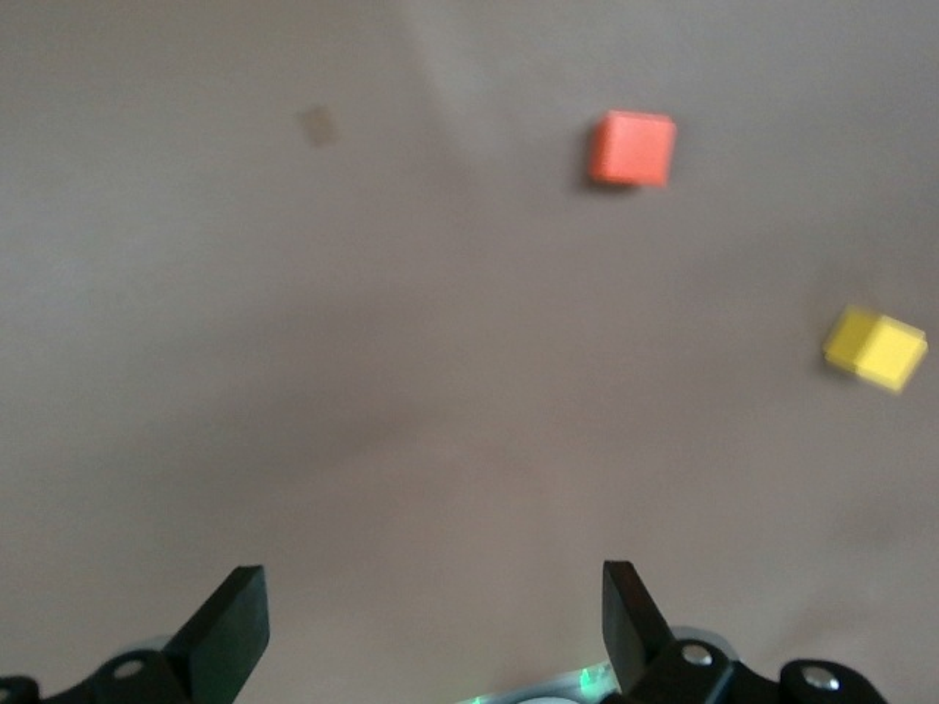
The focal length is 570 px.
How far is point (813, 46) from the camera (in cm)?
46.9
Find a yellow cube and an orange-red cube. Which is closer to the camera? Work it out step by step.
Yellow cube: at (872, 345), depth ≈ 50.8 cm
Orange-red cube: at (634, 143), depth ≈ 44.2 cm
Compare the depths: 44.2 < 50.8
Closer: orange-red cube
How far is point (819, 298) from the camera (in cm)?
53.6
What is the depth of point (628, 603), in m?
0.125
